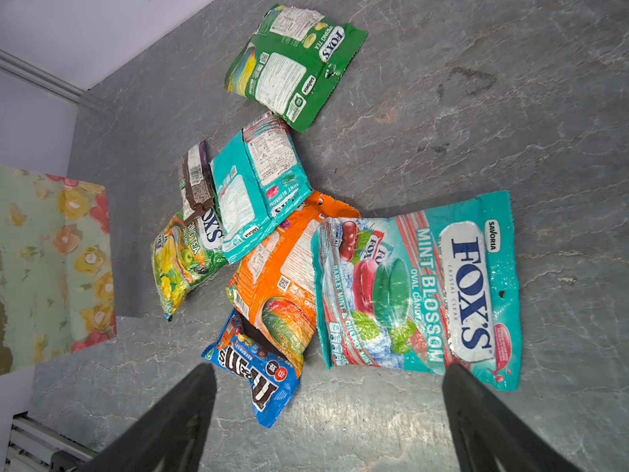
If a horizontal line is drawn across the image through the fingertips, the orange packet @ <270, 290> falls above it.
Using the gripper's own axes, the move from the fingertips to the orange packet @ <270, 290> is 0.057 meters left, 0.089 meters down and 0.154 meters forward.
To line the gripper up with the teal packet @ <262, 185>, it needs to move 0.071 meters left.
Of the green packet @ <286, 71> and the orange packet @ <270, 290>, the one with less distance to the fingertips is the orange packet.
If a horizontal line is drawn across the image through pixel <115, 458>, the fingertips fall above it.
